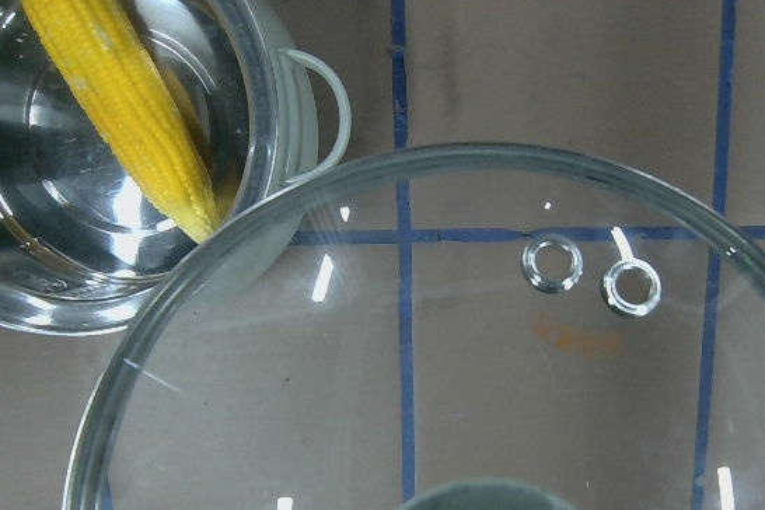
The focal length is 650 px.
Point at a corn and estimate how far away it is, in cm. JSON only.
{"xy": [87, 32], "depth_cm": 36.7}
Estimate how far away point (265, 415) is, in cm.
41.0
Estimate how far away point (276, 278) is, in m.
0.35
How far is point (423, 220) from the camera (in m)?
0.47
